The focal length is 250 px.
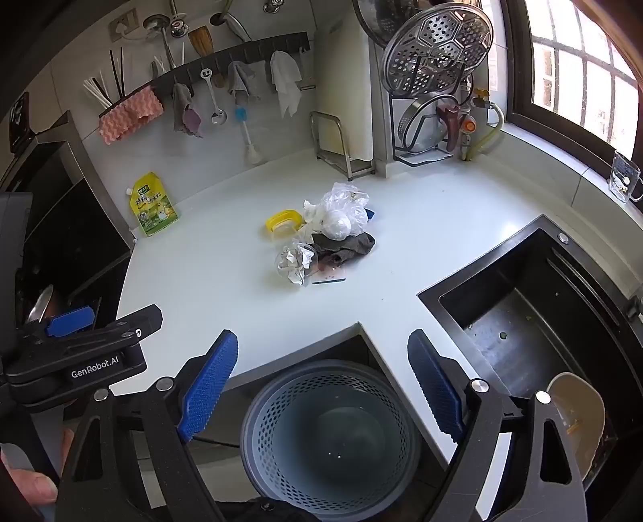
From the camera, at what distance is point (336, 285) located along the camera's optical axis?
38.3 centimetres

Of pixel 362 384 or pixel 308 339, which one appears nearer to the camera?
pixel 308 339

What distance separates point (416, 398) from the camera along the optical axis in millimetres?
249

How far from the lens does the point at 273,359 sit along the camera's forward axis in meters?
0.317

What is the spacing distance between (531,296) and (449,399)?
2.078 feet

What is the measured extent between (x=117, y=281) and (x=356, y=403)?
70.4 cm

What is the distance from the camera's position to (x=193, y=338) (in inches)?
14.12

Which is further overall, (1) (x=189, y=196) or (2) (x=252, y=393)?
(1) (x=189, y=196)

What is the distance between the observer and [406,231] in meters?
0.440

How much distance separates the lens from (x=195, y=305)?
0.406 metres

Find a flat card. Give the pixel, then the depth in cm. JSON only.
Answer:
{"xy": [330, 277], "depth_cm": 39.6}

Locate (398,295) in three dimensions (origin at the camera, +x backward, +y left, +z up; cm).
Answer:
(-35.2, -11.1, -3.1)

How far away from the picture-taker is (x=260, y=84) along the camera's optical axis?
0.515 metres

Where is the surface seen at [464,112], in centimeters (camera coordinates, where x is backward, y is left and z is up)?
(-46.1, -36.9, 42.1)

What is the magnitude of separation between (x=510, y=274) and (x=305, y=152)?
682 millimetres

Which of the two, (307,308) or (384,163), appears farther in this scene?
(384,163)

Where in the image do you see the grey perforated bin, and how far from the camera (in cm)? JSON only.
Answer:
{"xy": [330, 438], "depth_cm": 48.3}

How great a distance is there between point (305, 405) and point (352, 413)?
0.128 m

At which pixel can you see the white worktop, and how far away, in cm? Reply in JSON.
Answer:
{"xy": [225, 289], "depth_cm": 42.0}

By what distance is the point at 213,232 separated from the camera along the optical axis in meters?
0.556
